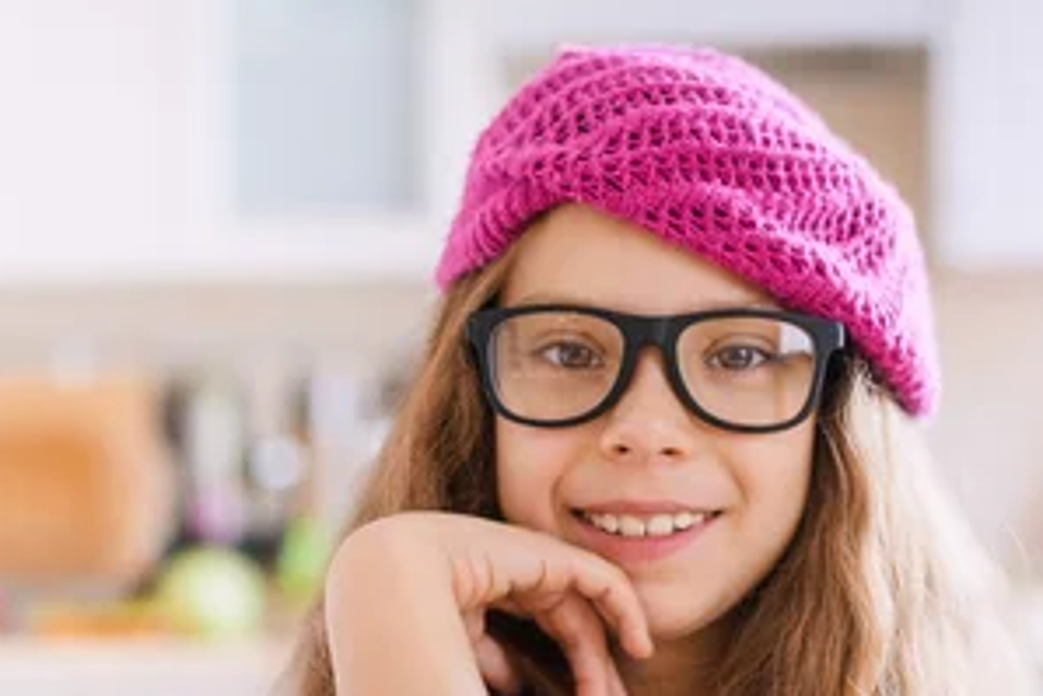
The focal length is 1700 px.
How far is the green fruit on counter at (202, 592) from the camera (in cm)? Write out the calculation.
Edge pixels: (151, 597), (269, 597)
Real span ≈ 16.5 cm
Apparent span = 269 - 151 = 118 px
Distance from the camera = focal length · real span / apparent span = 1700 · 16.5 / 118 = 237.7 cm
